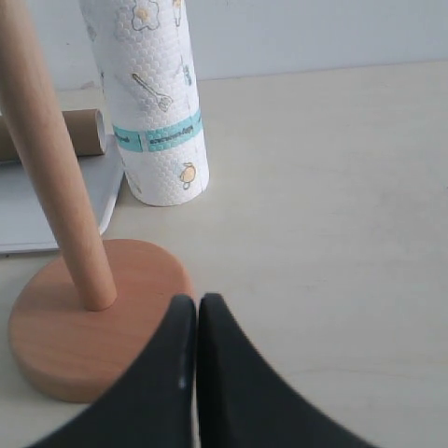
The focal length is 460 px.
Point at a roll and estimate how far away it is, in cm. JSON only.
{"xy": [153, 104], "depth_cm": 37.7}
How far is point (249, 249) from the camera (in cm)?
37.4
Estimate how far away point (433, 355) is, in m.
0.282
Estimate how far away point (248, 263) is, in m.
0.362
